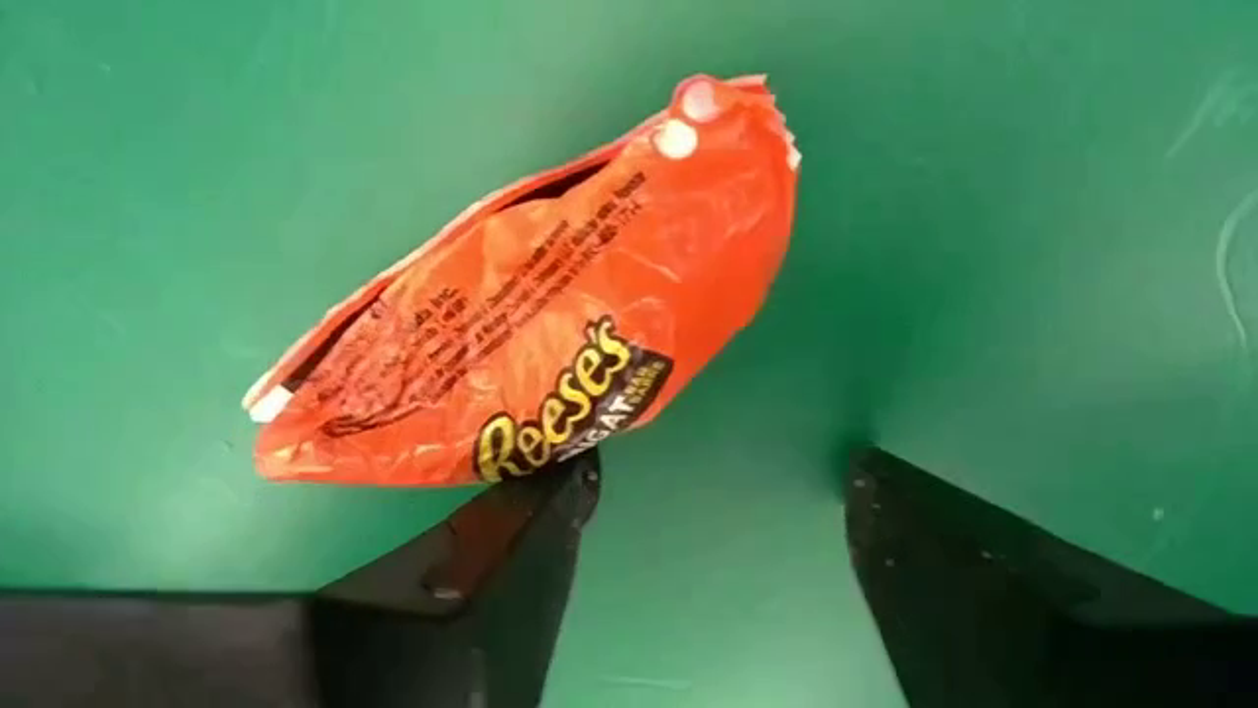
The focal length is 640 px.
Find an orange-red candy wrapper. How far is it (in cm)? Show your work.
Location: (517, 345)
Endpoints: (274, 479), (794, 176)
Span in the image = √((794 − 274)² + (479 − 176)²) = 602 px
True span ≈ 7.4 cm
Distance from the camera = focal length × true span / span in the image = 640 × 7.4 / 602 = 7.9 cm
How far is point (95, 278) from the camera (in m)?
0.098
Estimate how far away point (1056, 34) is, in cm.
8.1
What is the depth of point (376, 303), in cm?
7.8
